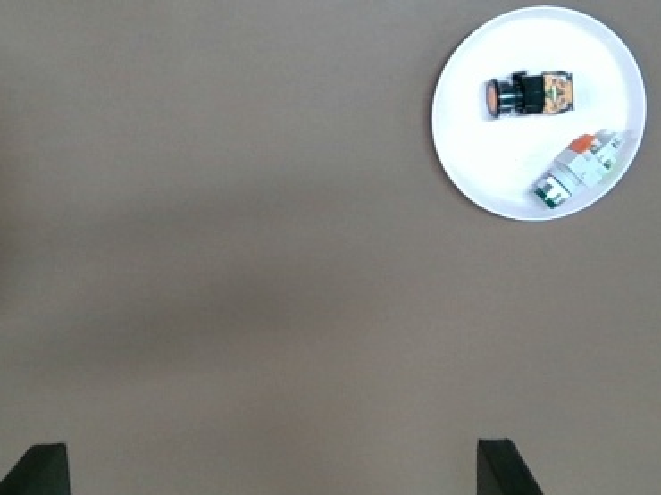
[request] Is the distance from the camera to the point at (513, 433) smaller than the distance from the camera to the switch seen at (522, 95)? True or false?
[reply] false
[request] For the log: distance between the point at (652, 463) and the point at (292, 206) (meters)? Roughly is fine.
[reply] 0.44 meters
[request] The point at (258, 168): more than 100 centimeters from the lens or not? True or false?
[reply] false
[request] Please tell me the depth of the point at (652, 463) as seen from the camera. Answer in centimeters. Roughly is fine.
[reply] 70 centimeters
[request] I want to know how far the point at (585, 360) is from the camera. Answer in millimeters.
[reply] 670 millimeters
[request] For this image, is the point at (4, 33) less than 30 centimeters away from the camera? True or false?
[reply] false
